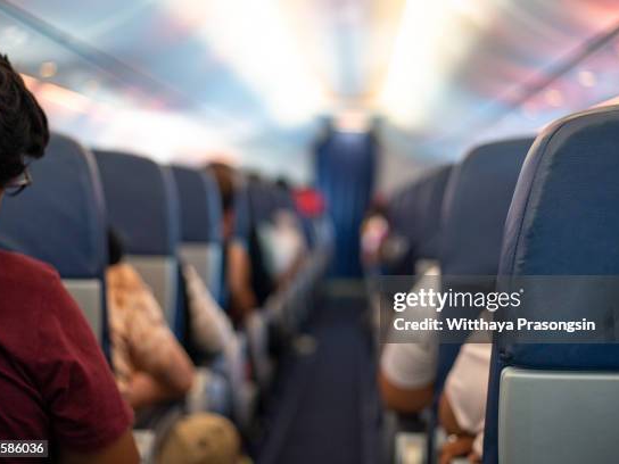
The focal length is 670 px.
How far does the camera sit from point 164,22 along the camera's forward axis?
3938 mm

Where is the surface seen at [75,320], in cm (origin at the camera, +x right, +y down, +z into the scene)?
(-39, 15, 111)

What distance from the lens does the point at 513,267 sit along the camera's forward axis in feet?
3.71

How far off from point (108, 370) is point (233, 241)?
292cm

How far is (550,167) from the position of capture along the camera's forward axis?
109 cm

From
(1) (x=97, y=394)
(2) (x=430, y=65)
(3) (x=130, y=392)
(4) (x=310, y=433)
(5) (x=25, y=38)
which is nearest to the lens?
(1) (x=97, y=394)

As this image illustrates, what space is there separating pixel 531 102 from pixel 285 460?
2855mm

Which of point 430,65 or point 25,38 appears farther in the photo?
point 430,65

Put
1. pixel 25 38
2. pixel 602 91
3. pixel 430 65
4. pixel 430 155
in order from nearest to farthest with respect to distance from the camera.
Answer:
pixel 25 38
pixel 602 91
pixel 430 65
pixel 430 155

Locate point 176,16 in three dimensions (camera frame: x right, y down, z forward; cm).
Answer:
(-79, -129, 401)

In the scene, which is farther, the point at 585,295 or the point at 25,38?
the point at 25,38

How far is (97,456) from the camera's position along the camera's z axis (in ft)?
3.72

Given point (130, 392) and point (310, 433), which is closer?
point (130, 392)

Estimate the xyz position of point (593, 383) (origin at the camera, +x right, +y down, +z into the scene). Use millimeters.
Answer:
(485, 260, 1134)

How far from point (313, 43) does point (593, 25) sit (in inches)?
150

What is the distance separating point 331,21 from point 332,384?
9.72ft

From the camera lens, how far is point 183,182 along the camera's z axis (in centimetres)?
323

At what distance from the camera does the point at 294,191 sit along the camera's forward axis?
9370 millimetres

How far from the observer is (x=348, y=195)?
473 inches

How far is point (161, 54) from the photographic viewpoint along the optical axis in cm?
439

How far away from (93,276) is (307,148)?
10951 mm

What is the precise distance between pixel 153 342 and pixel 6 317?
97 centimetres

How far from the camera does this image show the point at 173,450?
2152 millimetres
